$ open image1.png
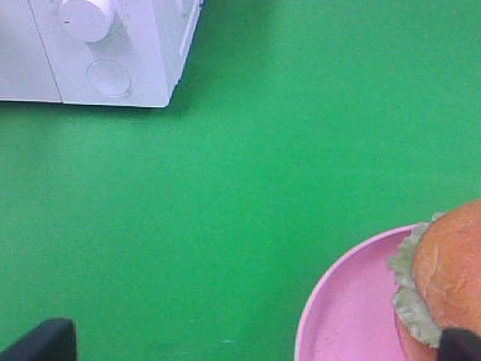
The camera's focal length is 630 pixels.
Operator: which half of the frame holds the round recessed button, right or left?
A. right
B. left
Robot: B
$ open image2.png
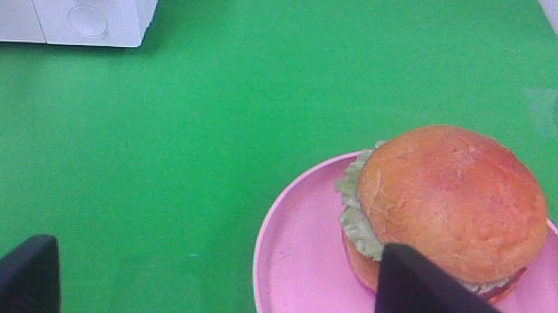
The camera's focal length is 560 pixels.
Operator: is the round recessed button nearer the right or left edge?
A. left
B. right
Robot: A
